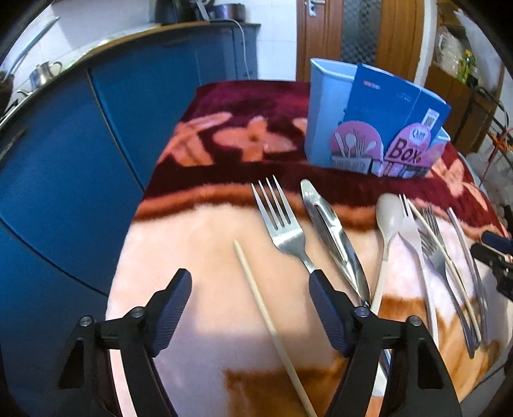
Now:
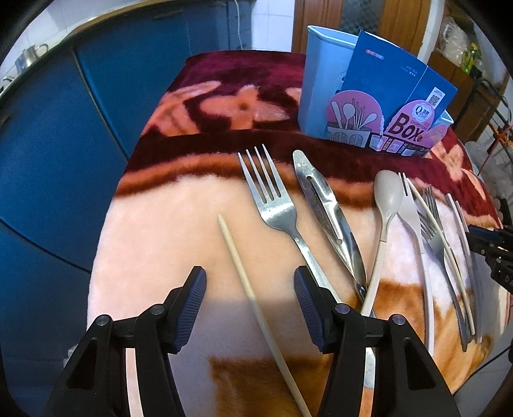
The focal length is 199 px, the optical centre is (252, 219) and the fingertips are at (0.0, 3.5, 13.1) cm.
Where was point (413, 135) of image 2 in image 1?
[412, 158]
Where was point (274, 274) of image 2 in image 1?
[286, 293]
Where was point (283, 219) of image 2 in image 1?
[293, 244]
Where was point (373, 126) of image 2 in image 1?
[373, 153]
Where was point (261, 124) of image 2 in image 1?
[270, 155]
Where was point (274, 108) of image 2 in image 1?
[282, 139]
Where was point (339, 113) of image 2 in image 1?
[342, 143]
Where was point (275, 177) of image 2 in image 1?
[285, 206]
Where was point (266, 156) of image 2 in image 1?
[277, 186]
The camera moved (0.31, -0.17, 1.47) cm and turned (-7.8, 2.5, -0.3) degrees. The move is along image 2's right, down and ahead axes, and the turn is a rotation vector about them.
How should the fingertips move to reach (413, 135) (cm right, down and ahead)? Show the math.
In image 1: (412, 158)
Lens distortion: too large to triangulate
Depth ≈ 14.3 cm
Right of the camera ≈ 17.0 cm
Down from the camera ≈ -8.8 cm
Offset = (right, down, depth) - fingertips = (17.0, -8.8, 14.3) - (0.0, 3.5, 13.1) = (17.0, -12.3, 1.2) cm
If I closed now, would that point be between the fingertips? no
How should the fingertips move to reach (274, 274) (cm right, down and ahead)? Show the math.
In image 1: (286, 293)
Lens distortion: too large to triangulate
Depth ≈ 12.1 cm
Right of the camera ≈ 1.4 cm
Down from the camera ≈ 3.5 cm
Offset = (right, down, depth) - fingertips = (1.4, 3.5, 12.1) - (0.0, 3.5, 13.1) = (1.4, 0.0, -1.0) cm
If I closed now, would that point be between the fingertips? yes
